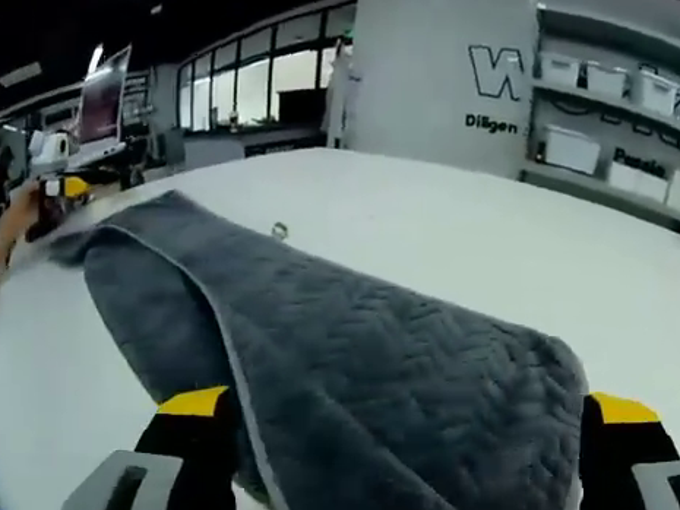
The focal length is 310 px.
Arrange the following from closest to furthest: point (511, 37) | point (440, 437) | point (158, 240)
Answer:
point (440, 437) < point (158, 240) < point (511, 37)

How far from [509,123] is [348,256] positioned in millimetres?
2459

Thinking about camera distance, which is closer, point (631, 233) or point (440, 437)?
point (440, 437)

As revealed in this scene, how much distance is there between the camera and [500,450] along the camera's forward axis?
0.12 m

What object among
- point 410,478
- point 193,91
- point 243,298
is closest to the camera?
point 410,478

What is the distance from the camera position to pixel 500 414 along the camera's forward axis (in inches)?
5.80

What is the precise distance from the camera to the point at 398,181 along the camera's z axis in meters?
0.71

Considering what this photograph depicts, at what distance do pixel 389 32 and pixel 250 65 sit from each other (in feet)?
10.53

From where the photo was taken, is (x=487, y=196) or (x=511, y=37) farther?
(x=511, y=37)

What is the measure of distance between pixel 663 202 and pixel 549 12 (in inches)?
58.90

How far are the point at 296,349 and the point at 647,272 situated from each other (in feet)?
1.68

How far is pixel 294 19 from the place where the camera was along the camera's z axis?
3.65 metres

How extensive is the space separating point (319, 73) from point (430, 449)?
445.4cm

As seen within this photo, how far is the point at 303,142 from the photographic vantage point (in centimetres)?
282.0

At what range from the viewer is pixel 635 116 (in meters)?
1.35

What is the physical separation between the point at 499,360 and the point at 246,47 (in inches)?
233.28

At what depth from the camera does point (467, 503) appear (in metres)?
0.10

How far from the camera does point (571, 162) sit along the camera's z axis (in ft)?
5.27

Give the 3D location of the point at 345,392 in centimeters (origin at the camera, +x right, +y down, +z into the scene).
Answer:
(0.1, 8.3, 17.7)

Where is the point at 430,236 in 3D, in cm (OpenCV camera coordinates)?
(12.4, -2.6, 41.2)

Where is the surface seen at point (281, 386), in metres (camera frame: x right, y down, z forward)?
(-0.035, 0.072, 0.160)

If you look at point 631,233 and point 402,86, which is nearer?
point 631,233

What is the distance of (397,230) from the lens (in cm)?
42.9
